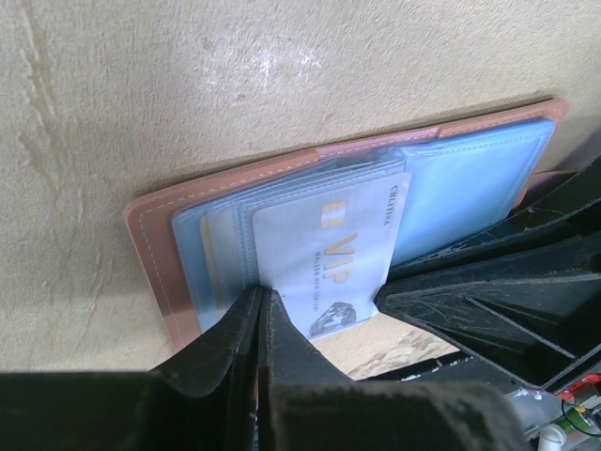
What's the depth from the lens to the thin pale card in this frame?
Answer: 140 mm
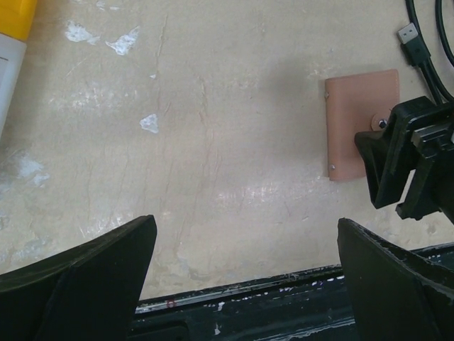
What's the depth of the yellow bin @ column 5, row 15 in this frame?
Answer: 203 mm
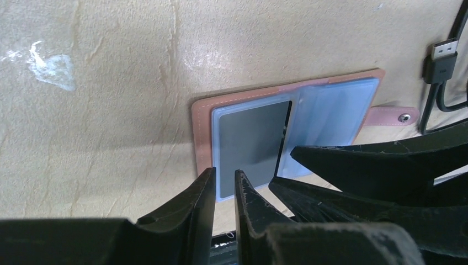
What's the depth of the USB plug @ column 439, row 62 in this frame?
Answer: 199 mm
